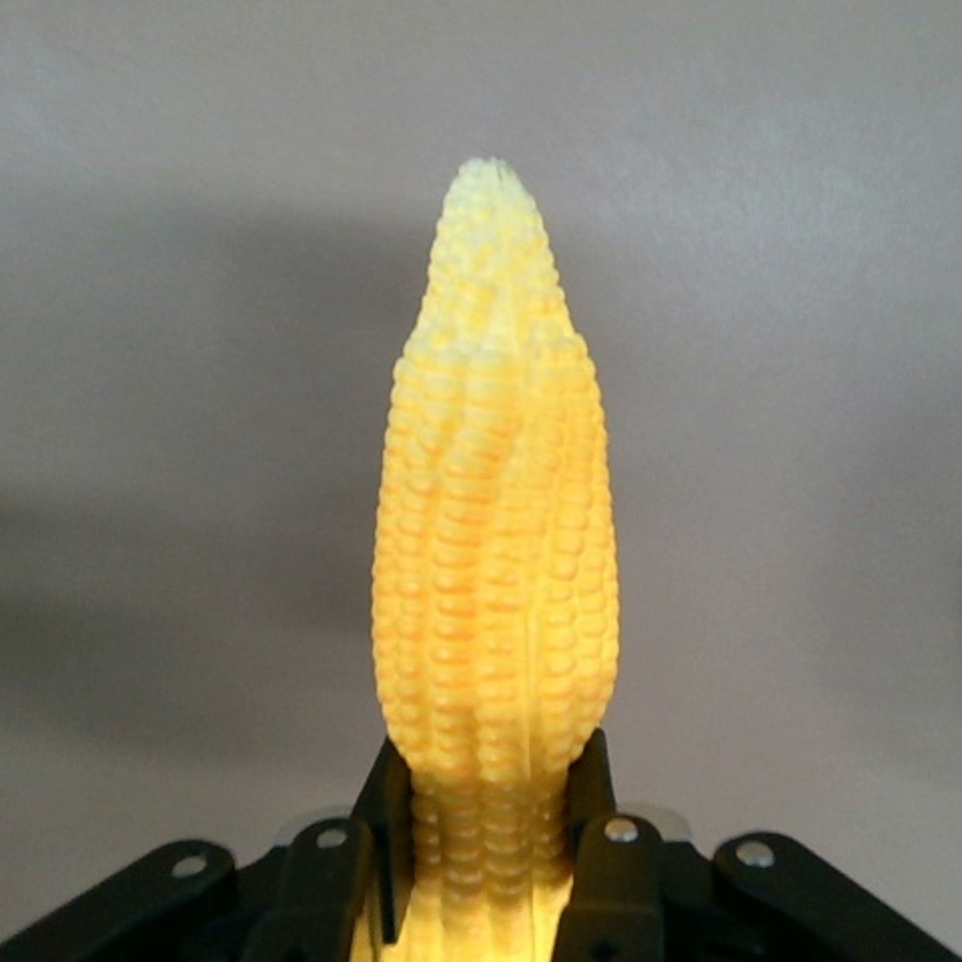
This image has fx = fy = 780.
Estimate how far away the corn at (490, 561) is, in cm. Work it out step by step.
True size ≈ 4.2 cm
Endpoints: (375, 561), (614, 561)
Size in pixels = 614 − 375 = 239 px
Depth = focal length × true size / size in pixels = 780 × 4.2 / 239 = 13.7 cm
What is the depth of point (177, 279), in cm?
33.2
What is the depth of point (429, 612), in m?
0.130
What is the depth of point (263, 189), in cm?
32.0
